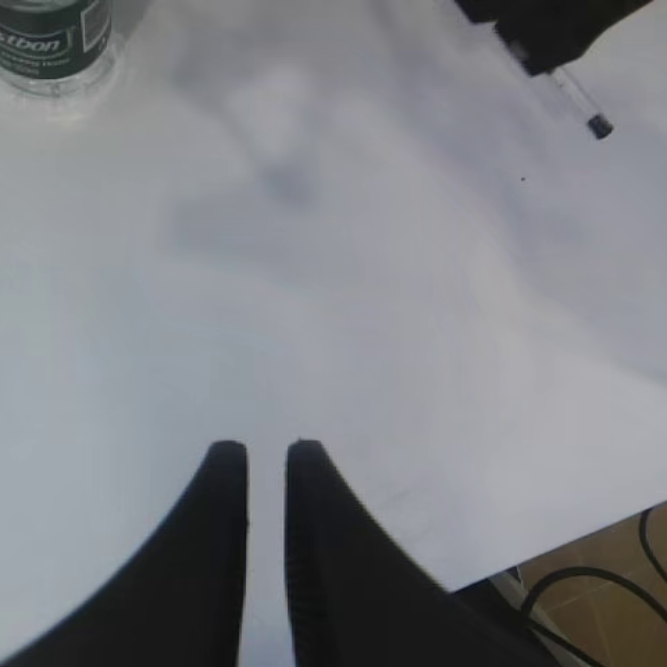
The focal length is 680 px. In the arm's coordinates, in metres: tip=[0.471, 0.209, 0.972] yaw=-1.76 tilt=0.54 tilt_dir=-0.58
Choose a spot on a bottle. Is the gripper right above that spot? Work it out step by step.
Bottle: pixel (42, 45)
Going straight down, the gripper lands at: (166, 433)
Gap right in the image ≈ -0.056 m
Gap up in the image ≈ 0.151 m
Image right, in the arm's axes = (cos(yaw), sin(yaw)) = (cos(-1.76), sin(-1.76)) = (-0.188, -0.982)
Image up, in the arm's axes = (-sin(yaw), cos(yaw)) = (0.982, -0.188)
Move = gap right × image right + gap up × image up = -0.056 × (-0.188, -0.982) + 0.151 × (0.982, -0.188) = (0.159, 0.027) m
New position = tip + move = (0.471, 0.209) + (0.159, 0.027) = (0.630, 0.236) m
Distance to move = √(0.159² + 0.027²) = 0.161 m
Lined up (within 0.02 m)? 0.161 ≥ 0.02, so no
